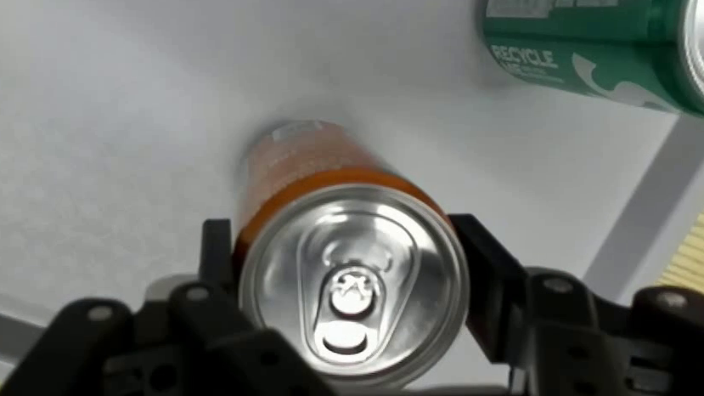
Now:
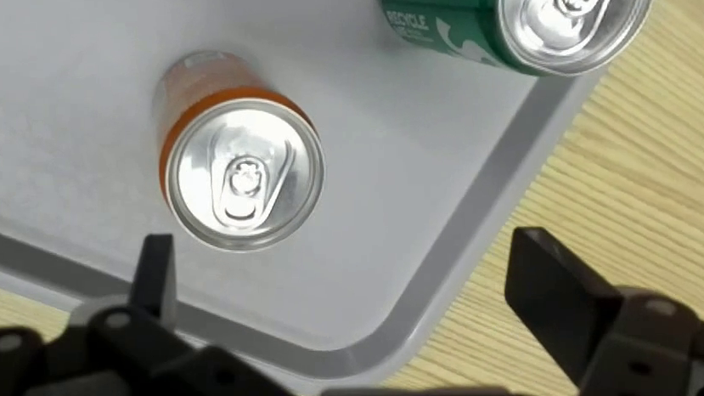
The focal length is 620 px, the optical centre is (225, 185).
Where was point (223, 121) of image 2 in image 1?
[318, 215]
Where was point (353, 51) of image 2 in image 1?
[450, 93]
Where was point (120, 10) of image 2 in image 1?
[171, 68]
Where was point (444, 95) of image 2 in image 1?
[565, 137]
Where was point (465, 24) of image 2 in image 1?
[622, 61]
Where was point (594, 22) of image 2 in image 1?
out of view
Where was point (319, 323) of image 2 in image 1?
out of view
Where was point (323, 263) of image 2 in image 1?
hidden
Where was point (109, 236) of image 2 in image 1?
hidden
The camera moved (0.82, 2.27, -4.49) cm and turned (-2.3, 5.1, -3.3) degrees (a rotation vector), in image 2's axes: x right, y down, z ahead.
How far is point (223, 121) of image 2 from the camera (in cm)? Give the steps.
Match in image 1: (318, 215)
Lens distortion: small
Corrected for the turn = (318, 215) rotated by (2.3, -5.1, 3.3) degrees = (261, 194)
Parallax in y = 194 - 121 = 73 px
Pixels from centre = 194 - 185 = 9 px
Depth = (focal length * move down - pixels from centre * move ahead) / parallax = (620 * 2.27 - 9 * (-4.49)) / 73 = (1407.4 - (-40.41)) / 73 = 1447.81 / 73 = 19.8 cm
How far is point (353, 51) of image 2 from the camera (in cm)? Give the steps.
Match in image 1: (450, 93)
Lens distortion: small
Corrected for the turn = (450, 93) rotated by (2.3, -5.1, 3.3) degrees = (396, 82)
Parallax in x = 396 - 353 = 43 px
Pixels from centre = 396 - 225 = 171 px
Depth = (focal length * move right - pixels from centre * move ahead) / parallax = (620 * 0.82 - 171 * (-4.49)) / 43 = (508.4 - (-767.79)) / 43 = 1276.19 / 43 = 29.7 cm
